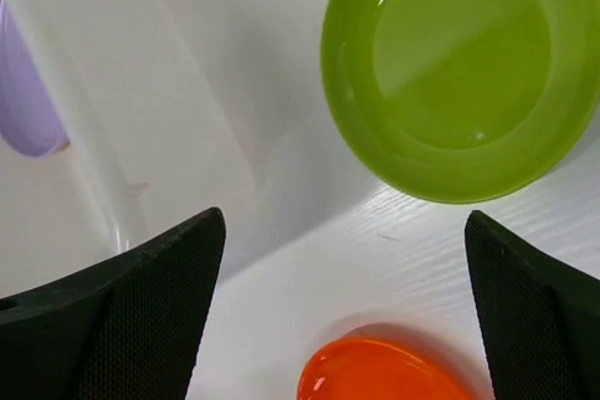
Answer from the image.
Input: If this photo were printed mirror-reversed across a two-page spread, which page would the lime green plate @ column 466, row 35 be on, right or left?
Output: left
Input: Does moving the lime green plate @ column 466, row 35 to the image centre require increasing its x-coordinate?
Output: no
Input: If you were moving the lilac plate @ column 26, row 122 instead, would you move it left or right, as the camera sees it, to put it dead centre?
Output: right
